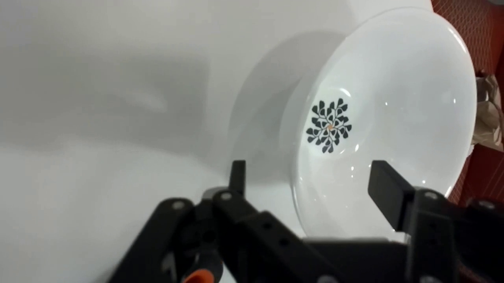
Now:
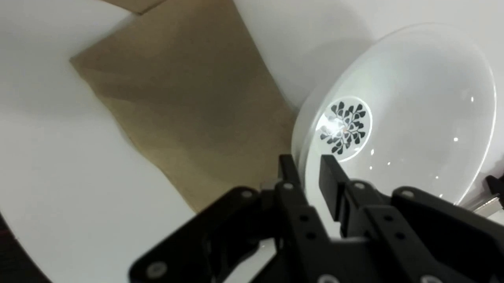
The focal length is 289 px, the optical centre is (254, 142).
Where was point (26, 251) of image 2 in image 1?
out of view
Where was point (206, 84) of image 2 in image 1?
out of view
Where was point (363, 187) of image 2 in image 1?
on the gripper
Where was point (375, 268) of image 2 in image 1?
on the gripper
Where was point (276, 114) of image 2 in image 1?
out of view
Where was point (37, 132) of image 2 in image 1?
out of view
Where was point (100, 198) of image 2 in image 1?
out of view
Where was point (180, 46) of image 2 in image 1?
out of view
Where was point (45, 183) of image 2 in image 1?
out of view
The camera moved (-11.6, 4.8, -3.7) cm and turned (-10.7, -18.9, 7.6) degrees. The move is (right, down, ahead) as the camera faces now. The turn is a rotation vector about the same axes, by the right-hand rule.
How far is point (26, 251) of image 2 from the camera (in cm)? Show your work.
Same point in image 1: out of view, so can't triangulate
Estimated depth ≈ 21.3 cm
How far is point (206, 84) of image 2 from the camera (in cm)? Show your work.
Same point in image 1: out of view, so can't triangulate
Estimated depth ≈ 19.1 cm
